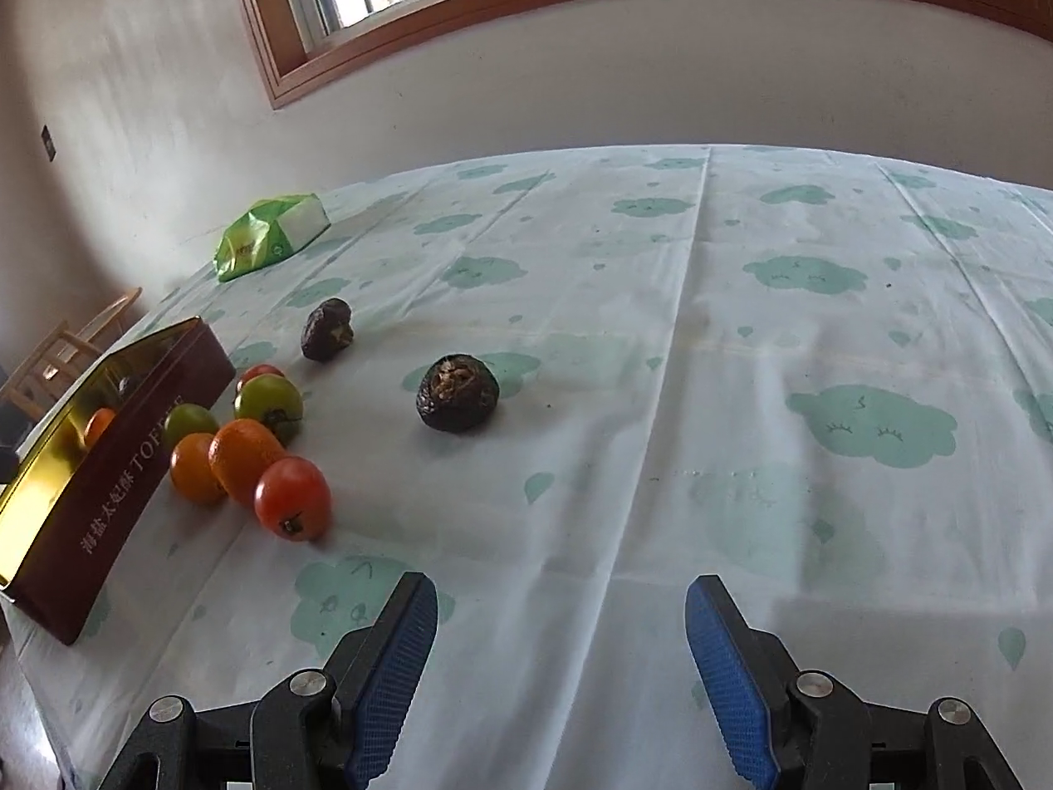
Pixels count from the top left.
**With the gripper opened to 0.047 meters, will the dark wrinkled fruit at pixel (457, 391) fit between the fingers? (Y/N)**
Y

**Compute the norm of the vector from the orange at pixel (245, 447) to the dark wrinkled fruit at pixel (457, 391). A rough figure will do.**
Around 9 centimeters.

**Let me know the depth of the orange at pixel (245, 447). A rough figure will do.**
Maybe 19 centimeters.

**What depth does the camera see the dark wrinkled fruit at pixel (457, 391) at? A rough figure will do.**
It's 21 centimeters away.

